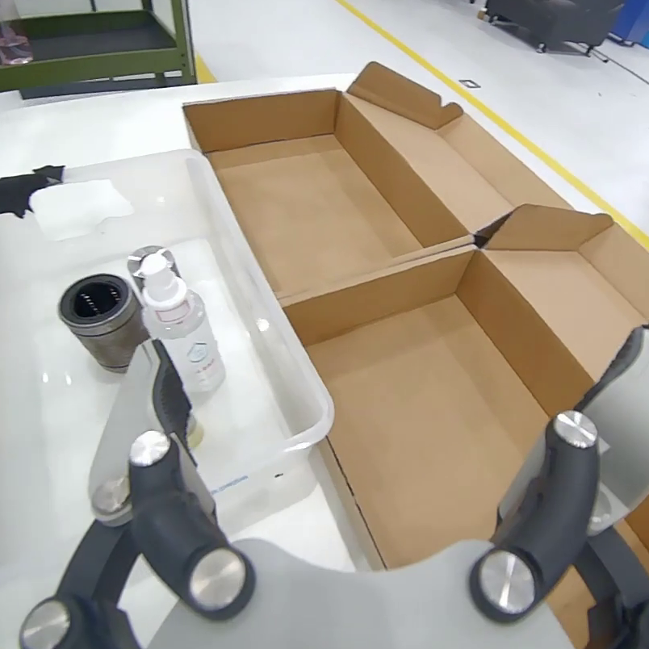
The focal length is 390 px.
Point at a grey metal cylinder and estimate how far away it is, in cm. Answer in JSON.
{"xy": [119, 314], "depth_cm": 27.7}
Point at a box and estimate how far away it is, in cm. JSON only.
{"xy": [445, 362], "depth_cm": 37.4}
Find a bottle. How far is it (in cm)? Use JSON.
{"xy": [176, 314], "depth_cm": 24.4}
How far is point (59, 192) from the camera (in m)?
0.317
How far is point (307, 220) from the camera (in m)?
0.456
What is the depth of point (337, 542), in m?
0.274
